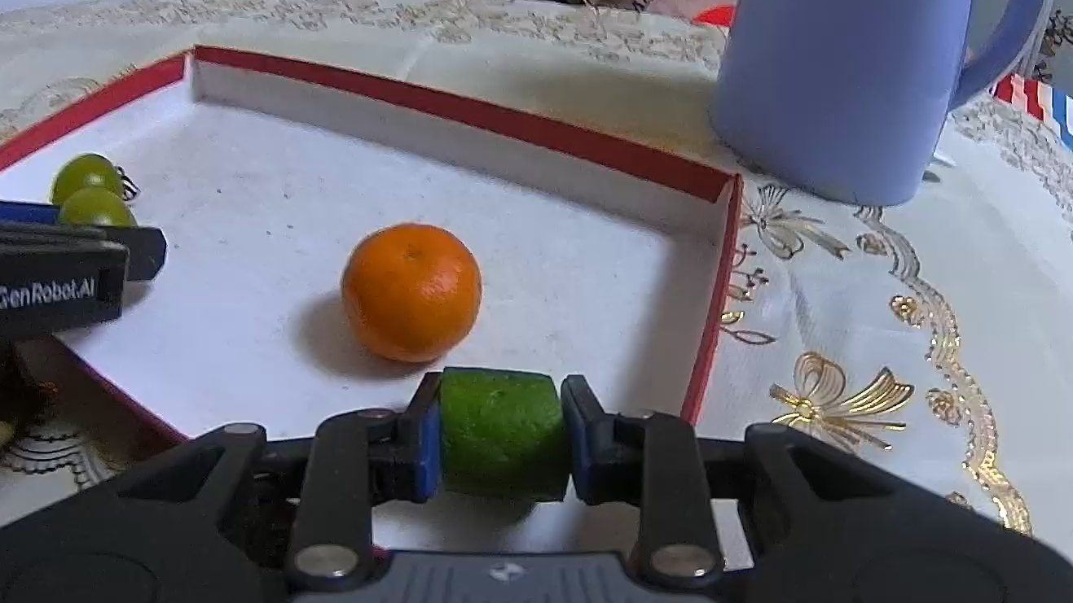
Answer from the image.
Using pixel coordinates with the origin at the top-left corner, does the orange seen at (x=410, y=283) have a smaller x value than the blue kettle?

Yes.

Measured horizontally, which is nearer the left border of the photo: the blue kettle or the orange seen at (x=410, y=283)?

The orange.

